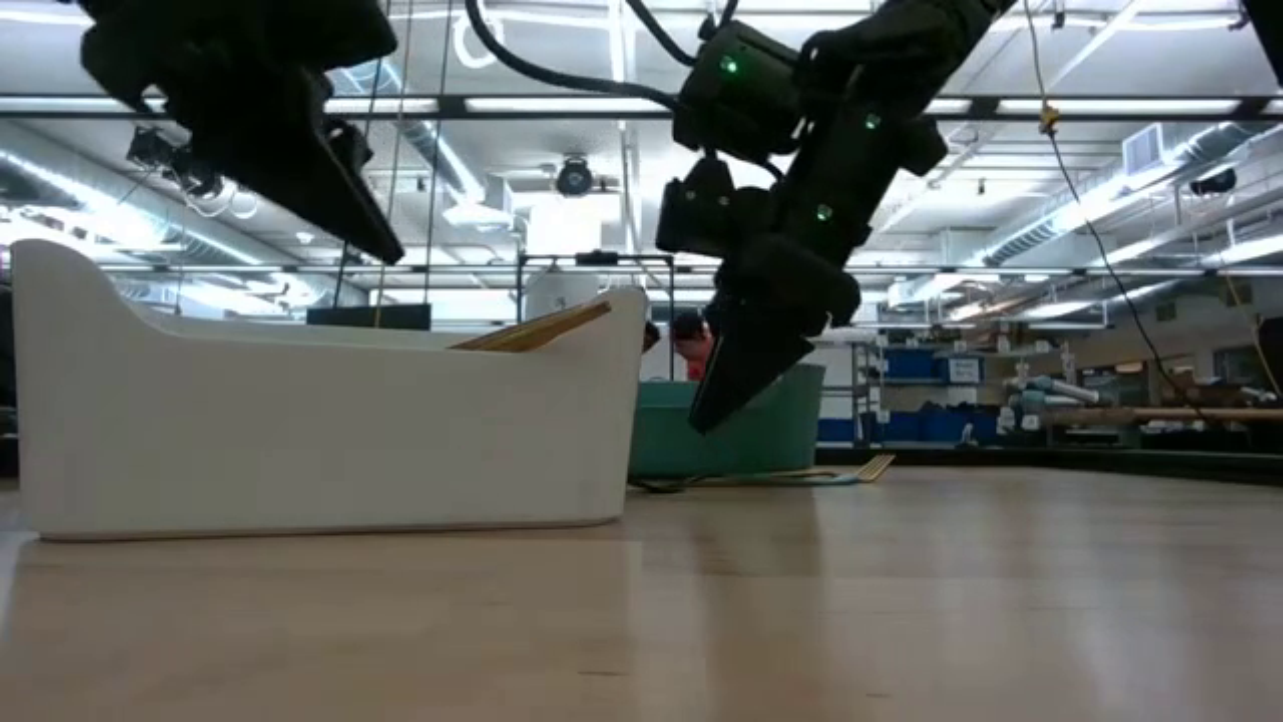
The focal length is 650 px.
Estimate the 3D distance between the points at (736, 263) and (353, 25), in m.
0.218
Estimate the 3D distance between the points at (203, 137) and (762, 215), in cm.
26.3
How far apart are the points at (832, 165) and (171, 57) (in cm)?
30.2
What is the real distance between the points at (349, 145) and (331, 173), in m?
0.061
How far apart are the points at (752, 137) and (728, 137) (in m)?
0.016
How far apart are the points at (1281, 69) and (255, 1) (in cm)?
56.3
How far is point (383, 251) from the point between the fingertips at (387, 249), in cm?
1.7
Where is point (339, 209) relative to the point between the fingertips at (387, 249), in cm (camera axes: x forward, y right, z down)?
-2.8, -1.1, -1.3
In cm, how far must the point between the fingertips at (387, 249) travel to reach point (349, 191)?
3.6
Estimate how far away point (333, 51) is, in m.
0.331
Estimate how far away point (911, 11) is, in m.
0.354
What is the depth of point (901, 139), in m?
0.369
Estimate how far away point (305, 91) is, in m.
0.279
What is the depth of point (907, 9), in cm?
36.0
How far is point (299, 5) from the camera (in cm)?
29.5
